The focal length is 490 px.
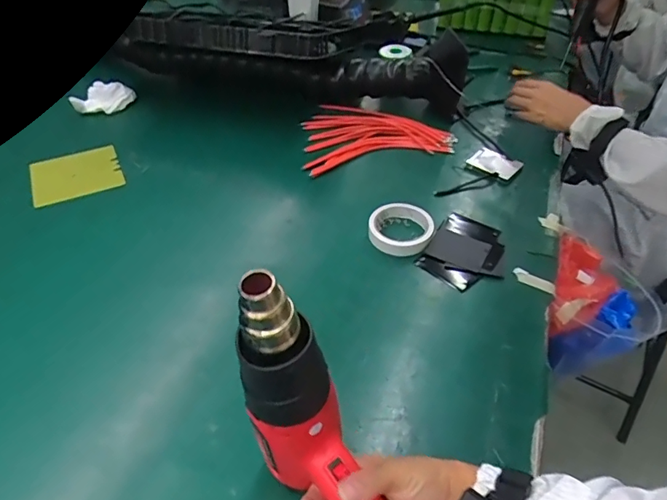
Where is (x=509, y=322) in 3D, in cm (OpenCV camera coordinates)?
(21.3, 8.7, 58.6)

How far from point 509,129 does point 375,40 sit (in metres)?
0.388

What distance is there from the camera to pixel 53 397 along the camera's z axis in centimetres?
53.0

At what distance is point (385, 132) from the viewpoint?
83.6cm

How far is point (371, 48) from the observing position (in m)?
1.059

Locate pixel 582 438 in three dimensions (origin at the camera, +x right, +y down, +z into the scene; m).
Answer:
(0.610, 0.461, 1.190)

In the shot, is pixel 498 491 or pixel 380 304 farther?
pixel 380 304

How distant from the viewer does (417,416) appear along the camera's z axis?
51.1 cm

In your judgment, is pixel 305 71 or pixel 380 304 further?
pixel 305 71

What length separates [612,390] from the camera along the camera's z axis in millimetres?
1096

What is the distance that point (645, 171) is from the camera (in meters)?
0.673

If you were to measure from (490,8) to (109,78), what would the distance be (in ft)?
2.538

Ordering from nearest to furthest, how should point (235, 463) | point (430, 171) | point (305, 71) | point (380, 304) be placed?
point (235, 463), point (380, 304), point (430, 171), point (305, 71)

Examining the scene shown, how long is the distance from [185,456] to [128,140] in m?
0.610

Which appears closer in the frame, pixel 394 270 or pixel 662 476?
pixel 394 270

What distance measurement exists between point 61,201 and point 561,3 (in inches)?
38.02

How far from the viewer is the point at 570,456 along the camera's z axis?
47.88 inches

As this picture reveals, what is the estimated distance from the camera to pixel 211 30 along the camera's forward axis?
80.7 centimetres

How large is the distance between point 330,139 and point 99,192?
39.3 cm

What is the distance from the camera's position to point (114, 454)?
1.583 feet

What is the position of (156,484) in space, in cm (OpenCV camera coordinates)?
(-16.8, 22.3, 46.0)

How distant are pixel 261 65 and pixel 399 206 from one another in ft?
1.390

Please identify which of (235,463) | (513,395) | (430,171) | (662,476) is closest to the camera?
(235,463)
